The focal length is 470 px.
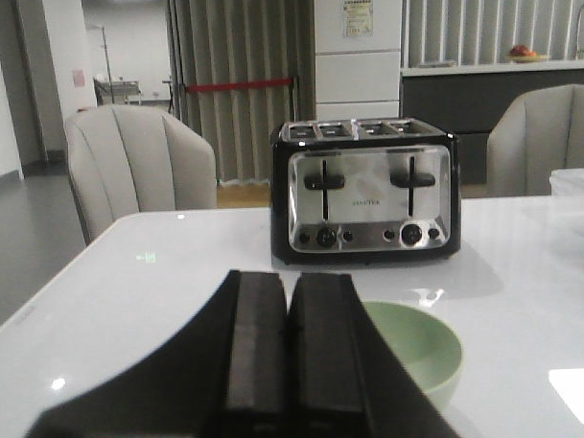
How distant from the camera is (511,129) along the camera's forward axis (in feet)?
5.334

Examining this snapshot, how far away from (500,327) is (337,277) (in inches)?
17.79

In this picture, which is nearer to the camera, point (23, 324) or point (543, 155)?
point (23, 324)

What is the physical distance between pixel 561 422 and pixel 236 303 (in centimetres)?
37.6

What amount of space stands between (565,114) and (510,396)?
152.0 cm

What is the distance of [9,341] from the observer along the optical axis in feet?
1.690

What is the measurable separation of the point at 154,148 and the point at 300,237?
1133 mm

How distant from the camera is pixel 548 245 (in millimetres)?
703

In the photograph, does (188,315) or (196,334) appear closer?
(196,334)

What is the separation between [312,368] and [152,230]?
2.627 feet

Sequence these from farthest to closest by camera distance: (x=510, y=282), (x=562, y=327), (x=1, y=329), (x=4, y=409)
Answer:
1. (x=510, y=282)
2. (x=1, y=329)
3. (x=562, y=327)
4. (x=4, y=409)

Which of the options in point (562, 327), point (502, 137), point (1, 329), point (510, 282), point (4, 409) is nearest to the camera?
point (4, 409)

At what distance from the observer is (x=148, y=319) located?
1.796ft

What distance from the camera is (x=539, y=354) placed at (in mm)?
456

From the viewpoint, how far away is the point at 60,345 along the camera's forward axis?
1.657 ft

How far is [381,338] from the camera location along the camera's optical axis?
0.300 feet

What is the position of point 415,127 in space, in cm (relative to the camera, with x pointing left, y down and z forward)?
(-18.9, -13.9, 71.5)

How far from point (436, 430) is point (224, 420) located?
1.24 inches

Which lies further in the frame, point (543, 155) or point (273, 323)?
point (543, 155)

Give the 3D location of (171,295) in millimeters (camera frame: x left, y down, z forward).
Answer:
(153, 97, 602)

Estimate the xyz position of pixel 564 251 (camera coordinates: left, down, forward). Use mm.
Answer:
(-389, 46, 682)

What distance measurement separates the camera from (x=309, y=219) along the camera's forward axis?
0.641 m

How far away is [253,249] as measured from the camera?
0.738 metres
